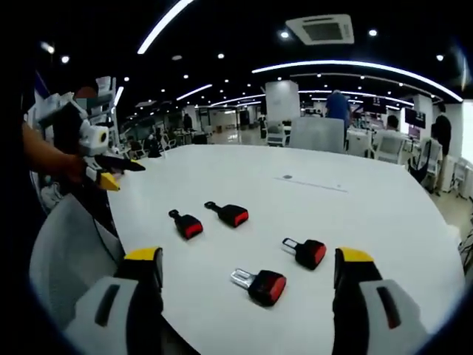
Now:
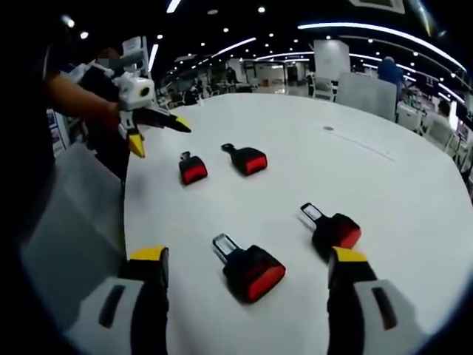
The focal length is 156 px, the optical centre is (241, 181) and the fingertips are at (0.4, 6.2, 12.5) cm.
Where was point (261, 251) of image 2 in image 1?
[268, 271]
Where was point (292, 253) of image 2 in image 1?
[285, 271]
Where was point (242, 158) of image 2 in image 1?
[228, 214]
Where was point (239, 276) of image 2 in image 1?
[259, 290]
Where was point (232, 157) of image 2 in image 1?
[218, 214]
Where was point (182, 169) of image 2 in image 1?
[182, 227]
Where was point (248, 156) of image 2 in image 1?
[233, 212]
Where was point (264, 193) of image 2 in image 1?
[253, 237]
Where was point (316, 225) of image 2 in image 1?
[295, 250]
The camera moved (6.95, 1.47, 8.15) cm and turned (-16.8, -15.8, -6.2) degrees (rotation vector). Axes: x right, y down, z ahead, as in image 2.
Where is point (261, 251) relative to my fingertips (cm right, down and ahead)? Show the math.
Same point in image 1: (268, 271)
Lens distortion: noticeable, but triangulation still works here
Without the rotation = (268, 271) rotated by (16.8, 15.8, 6.2) degrees = (302, 226)
Disparity in x = 302 - 261 = 41 px
Pixels from centre = 302 - 241 = 61 px
Depth = (focal length · move right - pixels from centre · move ahead) / disparity = (156 · 6.95 - 61 · 8.15) / 41 = (1084.2 - 497.15) / 41 = 587.05 / 41 = 14.3 cm
Right of the camera ≈ 1.9 cm
Down from the camera ≈ 6.9 cm
From the fingertips = (right, down, depth) - fingertips = (1.9, 6.9, 14.3) - (0.4, 6.2, 12.5) = (1.5, 0.7, 1.8) cm
If I closed now, would that point be between the fingertips? no
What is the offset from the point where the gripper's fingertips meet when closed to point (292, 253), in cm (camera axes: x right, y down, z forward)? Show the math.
Same point in image 1: (285, 271)
Lens distortion: noticeable, but triangulation still works here
Without the rotation = (285, 271) rotated by (16.8, 15.8, 6.2) degrees = (320, 230)
Disparity in x = 320 - 292 = 28 px
Pixels from centre = 320 - 241 = 79 px
Depth = (focal length · move right - pixels from centre · move ahead) / disparity = (156 · 6.95 - 79 · 8.15) / 28 = (1084.2 - 643.85) / 28 = 440.35 / 28 = 15.7 cm
Right of the camera ≈ 5.7 cm
Down from the camera ≈ 8.2 cm
From the fingertips = (right, down, depth) - fingertips = (5.7, 8.2, 15.7) - (0.4, 6.2, 12.5) = (5.3, 2.0, 3.2) cm
If I closed now, would that point be between the fingertips? no
